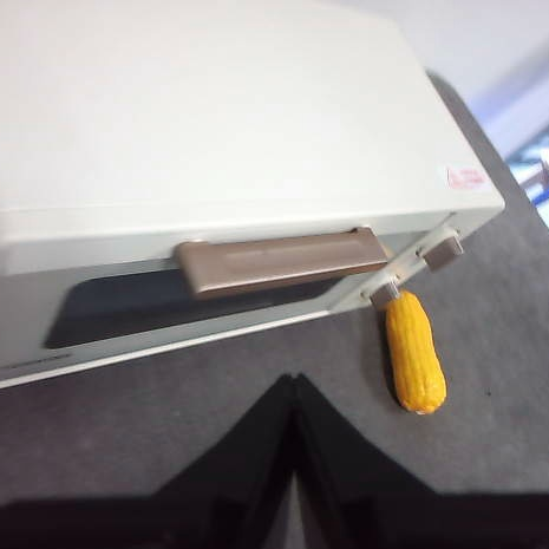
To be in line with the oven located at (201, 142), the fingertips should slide 5 cm to the left.
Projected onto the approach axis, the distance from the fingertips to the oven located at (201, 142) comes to 18 cm.
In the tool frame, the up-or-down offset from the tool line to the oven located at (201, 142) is 4 cm up.
